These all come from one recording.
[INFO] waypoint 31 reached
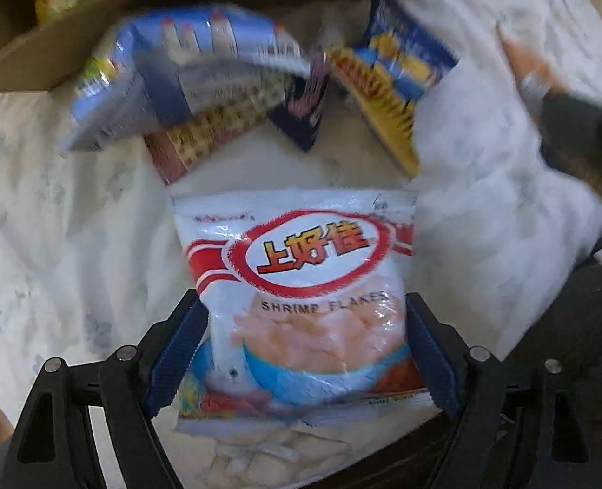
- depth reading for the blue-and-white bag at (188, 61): 80 millimetres
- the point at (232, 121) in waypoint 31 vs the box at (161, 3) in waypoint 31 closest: the box at (161, 3) in waypoint 31
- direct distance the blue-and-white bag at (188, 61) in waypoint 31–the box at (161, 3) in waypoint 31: 41 millimetres
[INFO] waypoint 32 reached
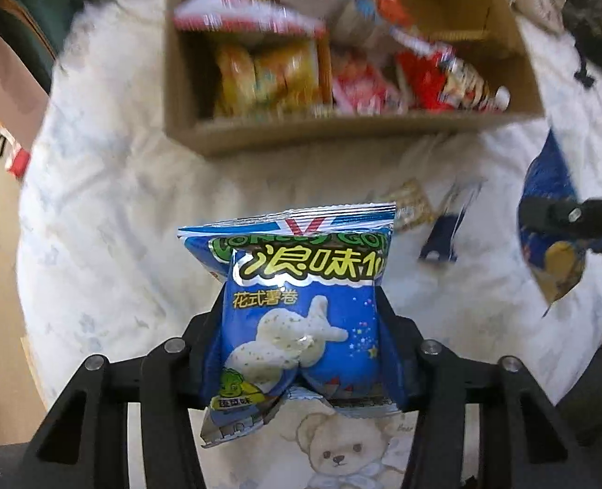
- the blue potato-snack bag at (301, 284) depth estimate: 98 millimetres
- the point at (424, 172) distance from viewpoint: 218 millimetres
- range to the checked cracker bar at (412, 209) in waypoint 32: 208 millimetres
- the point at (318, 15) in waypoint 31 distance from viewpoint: 142 millimetres
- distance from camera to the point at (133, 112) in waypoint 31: 86 millimetres
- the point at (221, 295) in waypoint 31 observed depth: 95 millimetres
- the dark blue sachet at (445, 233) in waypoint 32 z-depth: 192 millimetres
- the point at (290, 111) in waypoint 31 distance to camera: 130 millimetres
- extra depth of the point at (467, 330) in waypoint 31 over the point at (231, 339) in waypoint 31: 72 millimetres
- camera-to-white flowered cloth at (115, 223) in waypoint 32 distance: 191 millimetres
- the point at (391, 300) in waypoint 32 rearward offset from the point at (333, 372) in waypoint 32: 102 millimetres
